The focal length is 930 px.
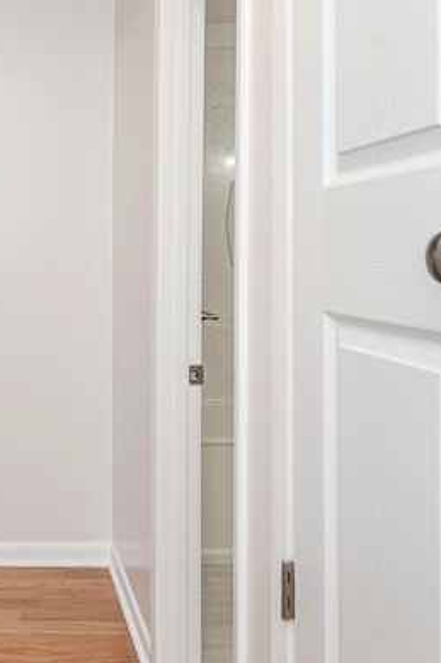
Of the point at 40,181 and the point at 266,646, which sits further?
the point at 40,181

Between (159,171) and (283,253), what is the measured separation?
1.23 meters

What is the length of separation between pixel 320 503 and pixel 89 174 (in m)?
2.69

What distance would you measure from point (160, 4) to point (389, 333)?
180cm

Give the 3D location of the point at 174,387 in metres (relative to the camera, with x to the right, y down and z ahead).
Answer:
(-0.13, 0.16, 2.61)

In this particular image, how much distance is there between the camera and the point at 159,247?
103 inches

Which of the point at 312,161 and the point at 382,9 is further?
the point at 312,161

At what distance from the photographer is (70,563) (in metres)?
3.72

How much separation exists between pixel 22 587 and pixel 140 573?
72cm

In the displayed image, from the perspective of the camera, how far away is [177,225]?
2.60 meters

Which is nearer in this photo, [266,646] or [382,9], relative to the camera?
[382,9]

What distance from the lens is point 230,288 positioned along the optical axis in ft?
13.6

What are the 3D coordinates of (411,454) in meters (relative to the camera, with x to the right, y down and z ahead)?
(0.20, 0.13, 0.99)

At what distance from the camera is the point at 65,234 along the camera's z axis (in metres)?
3.71

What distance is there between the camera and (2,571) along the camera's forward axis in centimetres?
361

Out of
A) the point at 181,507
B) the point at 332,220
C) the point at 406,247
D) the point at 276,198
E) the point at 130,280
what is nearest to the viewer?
the point at 406,247

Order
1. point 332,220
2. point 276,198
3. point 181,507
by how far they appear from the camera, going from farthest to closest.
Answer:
1. point 181,507
2. point 276,198
3. point 332,220

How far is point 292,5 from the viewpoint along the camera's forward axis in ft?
4.68

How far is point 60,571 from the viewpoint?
3641 millimetres

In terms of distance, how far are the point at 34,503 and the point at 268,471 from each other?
2337 mm

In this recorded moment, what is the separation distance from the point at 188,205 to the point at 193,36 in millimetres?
466

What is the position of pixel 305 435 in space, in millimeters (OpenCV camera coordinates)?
(119, 149, 1335)

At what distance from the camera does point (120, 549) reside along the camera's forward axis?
11.5 ft
